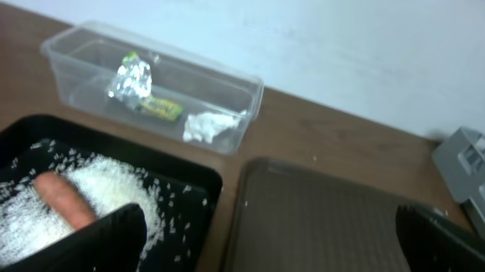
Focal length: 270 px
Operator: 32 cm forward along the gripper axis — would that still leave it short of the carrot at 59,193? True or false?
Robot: False.
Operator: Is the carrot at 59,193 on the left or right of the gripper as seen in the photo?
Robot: Pretty sure it's left.
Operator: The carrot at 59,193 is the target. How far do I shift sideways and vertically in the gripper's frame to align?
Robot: It's 23.8 cm to the left and 13.4 cm down in the gripper's frame.
